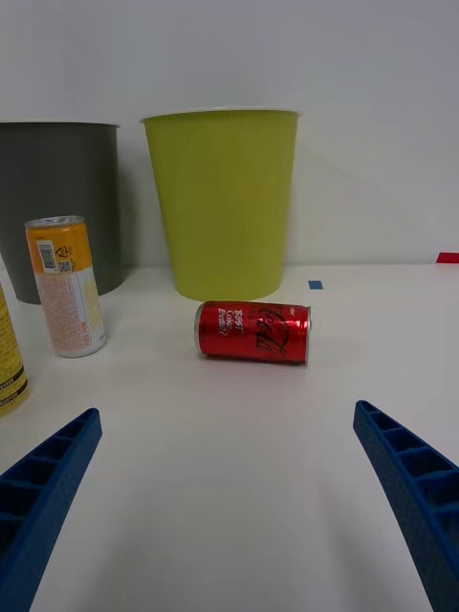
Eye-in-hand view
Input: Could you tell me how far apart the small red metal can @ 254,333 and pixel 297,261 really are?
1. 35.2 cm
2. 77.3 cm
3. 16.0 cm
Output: 1
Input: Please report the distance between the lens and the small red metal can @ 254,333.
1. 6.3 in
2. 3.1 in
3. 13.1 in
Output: 3
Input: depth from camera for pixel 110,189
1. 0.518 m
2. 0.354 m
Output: 1
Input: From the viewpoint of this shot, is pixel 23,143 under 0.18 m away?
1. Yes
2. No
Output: 2
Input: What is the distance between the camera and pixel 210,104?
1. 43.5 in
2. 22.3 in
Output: 2
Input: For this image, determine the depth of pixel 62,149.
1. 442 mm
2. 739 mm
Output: 1
